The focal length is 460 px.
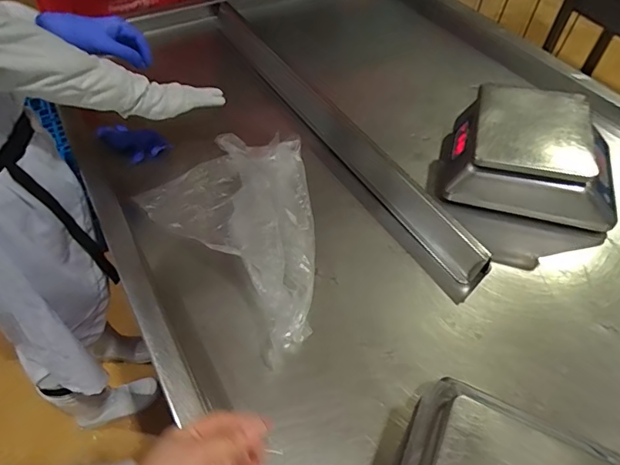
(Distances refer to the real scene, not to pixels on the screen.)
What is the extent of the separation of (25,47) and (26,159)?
18.0 cm

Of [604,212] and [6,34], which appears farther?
[604,212]

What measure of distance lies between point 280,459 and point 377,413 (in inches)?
5.38

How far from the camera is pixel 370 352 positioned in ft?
2.100

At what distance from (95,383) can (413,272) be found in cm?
62.3

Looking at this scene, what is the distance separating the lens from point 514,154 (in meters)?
0.771

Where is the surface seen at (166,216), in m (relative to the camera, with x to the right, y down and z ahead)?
(-0.238, -0.025, 0.747)

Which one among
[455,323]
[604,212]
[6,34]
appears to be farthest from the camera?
[604,212]

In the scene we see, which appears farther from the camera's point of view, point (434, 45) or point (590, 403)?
point (434, 45)

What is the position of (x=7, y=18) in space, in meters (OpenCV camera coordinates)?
(-0.366, -0.257, 0.551)

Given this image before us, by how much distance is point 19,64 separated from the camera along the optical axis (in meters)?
0.596

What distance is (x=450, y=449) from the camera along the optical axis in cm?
42.0

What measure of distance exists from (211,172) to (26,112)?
315 mm

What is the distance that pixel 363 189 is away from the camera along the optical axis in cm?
86.2

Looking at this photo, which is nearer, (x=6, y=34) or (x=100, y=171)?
(x=6, y=34)

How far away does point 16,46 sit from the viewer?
0.585 metres

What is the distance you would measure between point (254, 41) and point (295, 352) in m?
0.945

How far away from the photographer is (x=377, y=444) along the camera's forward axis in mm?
545

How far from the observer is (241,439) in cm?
35.6

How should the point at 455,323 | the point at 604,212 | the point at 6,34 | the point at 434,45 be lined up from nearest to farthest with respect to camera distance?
the point at 6,34
the point at 455,323
the point at 604,212
the point at 434,45

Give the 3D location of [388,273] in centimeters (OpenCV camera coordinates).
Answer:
(12.5, 6.8, 74.4)

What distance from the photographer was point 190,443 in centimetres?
35.1

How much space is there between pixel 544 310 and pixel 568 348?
0.210ft
